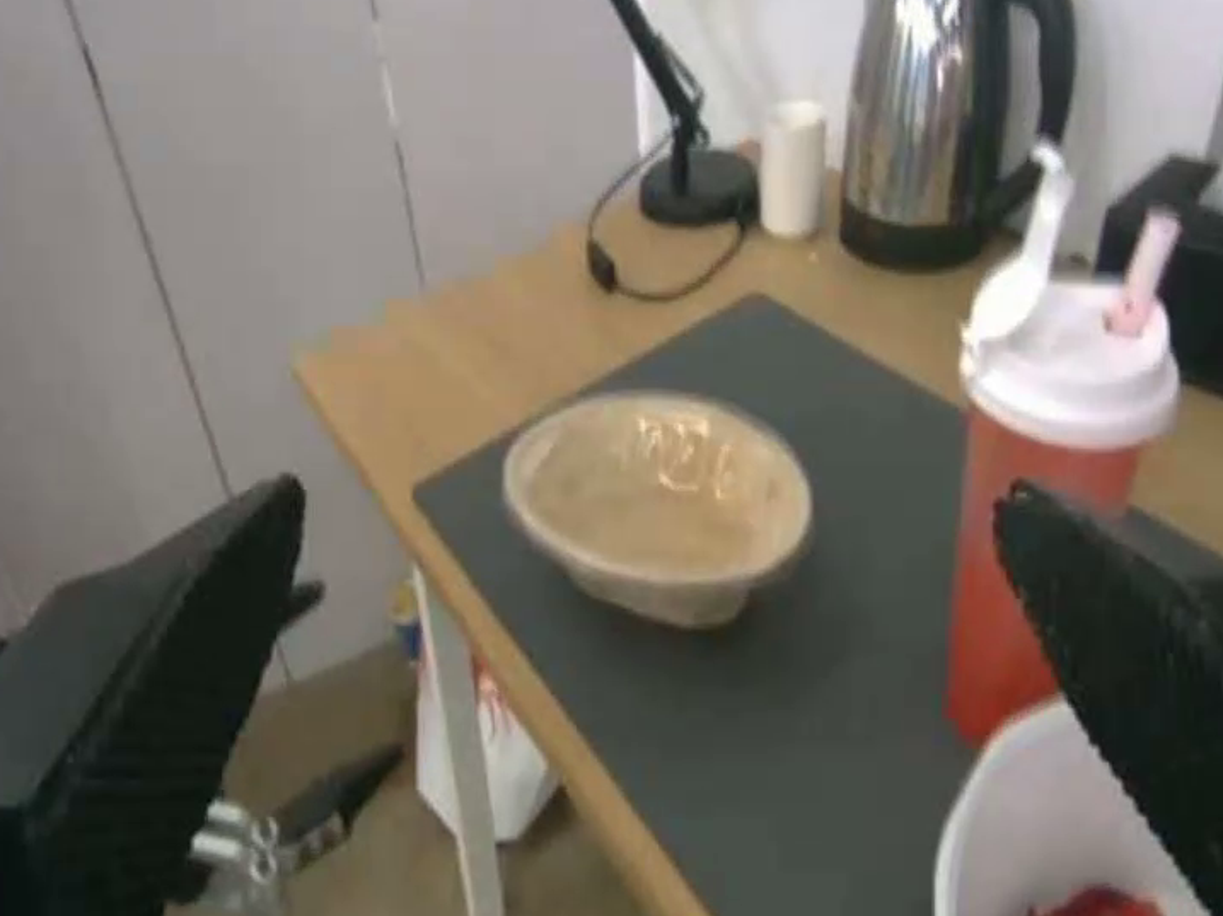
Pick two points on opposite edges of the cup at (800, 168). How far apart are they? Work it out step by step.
Real span ≈ 6.8 cm
Opposite edges: (759, 168), (824, 168)
Span in pixels = 824 - 759 = 65 px
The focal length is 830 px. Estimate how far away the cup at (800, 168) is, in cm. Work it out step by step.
Distance from the camera = focal length · real span / span in pixels = 830 · 6.8 / 65 = 86.8 cm
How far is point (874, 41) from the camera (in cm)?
79.6
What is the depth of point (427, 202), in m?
1.40
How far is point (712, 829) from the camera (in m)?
0.46
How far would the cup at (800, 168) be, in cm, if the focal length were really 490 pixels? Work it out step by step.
Distance from the camera = focal length · real span / span in pixels = 490 · 6.8 / 65 = 51.3 cm
